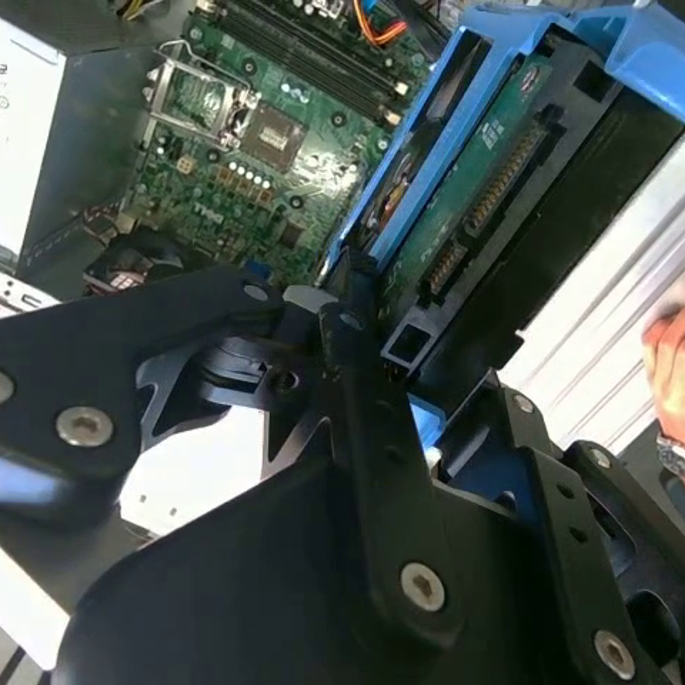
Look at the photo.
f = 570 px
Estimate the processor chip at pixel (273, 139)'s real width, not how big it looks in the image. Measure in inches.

Roughly 1.7 in

